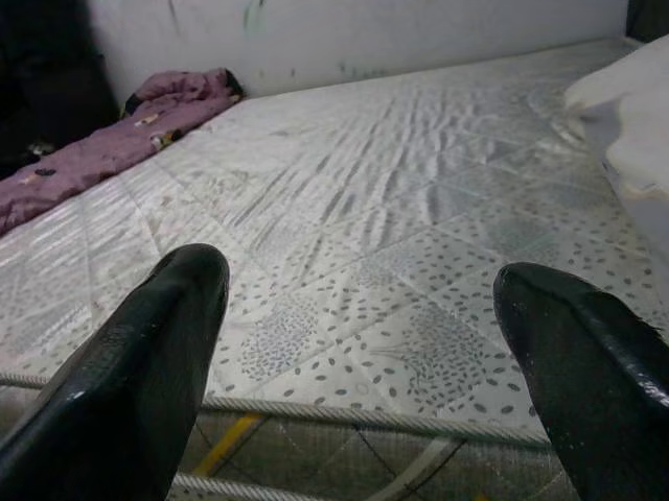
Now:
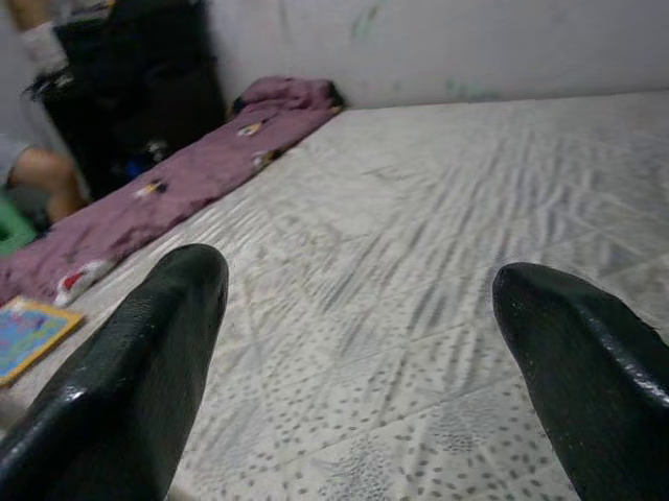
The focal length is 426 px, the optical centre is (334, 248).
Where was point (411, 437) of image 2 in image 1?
[333, 287]
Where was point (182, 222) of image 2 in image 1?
[75, 196]
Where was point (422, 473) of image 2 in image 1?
[347, 306]
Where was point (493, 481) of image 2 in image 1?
[416, 296]
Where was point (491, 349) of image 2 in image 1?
[401, 218]
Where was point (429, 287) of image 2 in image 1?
[338, 191]
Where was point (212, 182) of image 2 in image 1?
[108, 159]
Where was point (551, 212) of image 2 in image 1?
[442, 132]
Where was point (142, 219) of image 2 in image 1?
[25, 193]
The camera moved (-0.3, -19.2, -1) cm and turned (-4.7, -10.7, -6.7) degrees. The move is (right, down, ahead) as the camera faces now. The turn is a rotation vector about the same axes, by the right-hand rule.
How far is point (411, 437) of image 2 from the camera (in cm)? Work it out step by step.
Same point in image 1: (333, 287)
Lens distortion: small
Corrected for the turn = (333, 287) rotated by (4.7, 10.7, 6.7) degrees = (411, 257)
Shift in y = 257 - 437 = -180 px
Pixels from centre = 257 - 248 = 9 px
Depth = (focal length * move down - pixels from centre * move ahead) / shift = (426 * (-19.2) - 9 * (-1)) / (-180) = (-8179.2 - (-9)) / (-180) = -8170.2 / (-180) = 45.4 cm
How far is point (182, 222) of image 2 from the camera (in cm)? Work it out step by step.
Same point in image 1: (75, 196)
Lens distortion: small
Corrected for the turn = (75, 196) rotated by (4.7, 10.7, 6.7) degrees = (180, 143)
Shift in y = 143 - 222 = -79 px
Pixels from centre = 143 - 248 = -105 px
Depth = (focal length * move down - pixels from centre * move ahead) / shift = (426 * (-19.2) - (-105) * (-1)) / (-79) = (-8179.2 - 105) / (-79) = -8284.2 / (-79) = 104.9 cm
